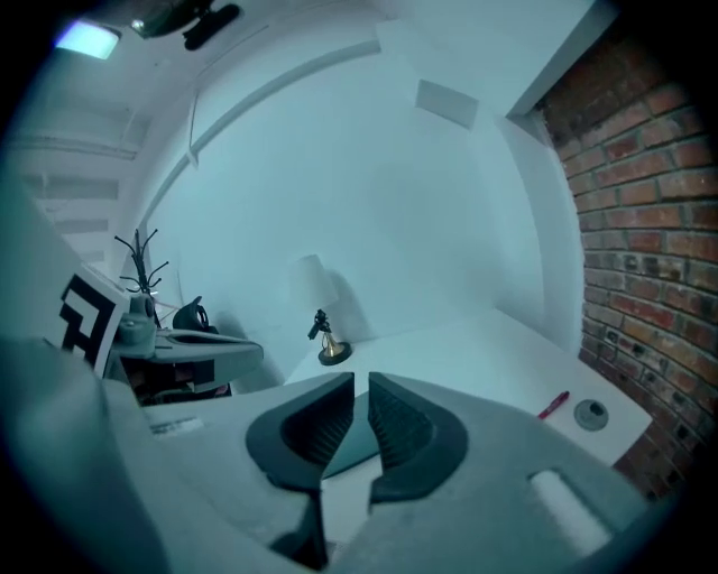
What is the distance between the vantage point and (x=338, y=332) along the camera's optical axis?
0.700m

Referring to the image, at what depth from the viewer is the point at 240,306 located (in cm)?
79.1

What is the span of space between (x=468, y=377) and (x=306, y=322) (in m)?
0.630

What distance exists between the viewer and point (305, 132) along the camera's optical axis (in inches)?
23.13

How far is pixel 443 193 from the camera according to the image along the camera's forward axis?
21.27 inches

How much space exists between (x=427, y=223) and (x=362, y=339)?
0.518 metres

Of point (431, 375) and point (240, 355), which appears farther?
point (431, 375)

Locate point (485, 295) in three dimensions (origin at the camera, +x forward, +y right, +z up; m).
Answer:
(0.566, 0.483, -0.035)

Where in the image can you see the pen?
(552, 405)

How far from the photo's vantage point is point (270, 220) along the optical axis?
68.1cm

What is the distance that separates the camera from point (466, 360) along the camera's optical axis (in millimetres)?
380

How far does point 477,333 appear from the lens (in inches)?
18.51

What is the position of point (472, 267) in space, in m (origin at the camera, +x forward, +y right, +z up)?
(0.561, 0.421, 0.071)

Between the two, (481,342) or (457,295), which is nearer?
(481,342)

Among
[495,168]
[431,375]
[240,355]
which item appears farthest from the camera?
[495,168]

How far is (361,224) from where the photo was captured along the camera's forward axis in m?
0.615

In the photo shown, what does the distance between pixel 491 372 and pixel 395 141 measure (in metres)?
0.815

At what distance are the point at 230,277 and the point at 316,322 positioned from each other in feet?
1.943
